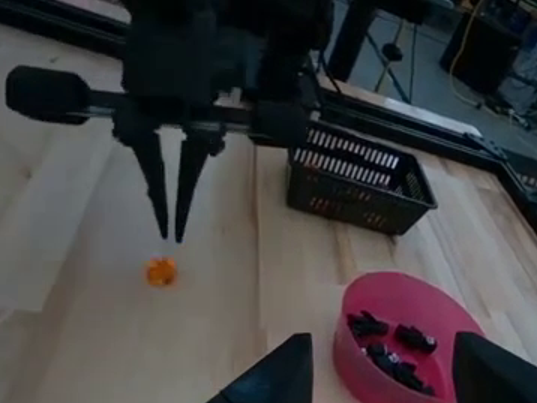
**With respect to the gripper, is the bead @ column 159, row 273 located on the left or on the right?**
Left, as far as I can tell.

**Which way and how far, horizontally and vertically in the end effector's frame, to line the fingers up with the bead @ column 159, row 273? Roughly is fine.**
Move the gripper 14 cm to the left and 7 cm down.

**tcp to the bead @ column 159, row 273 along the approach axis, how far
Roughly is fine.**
That'd be 24 cm.

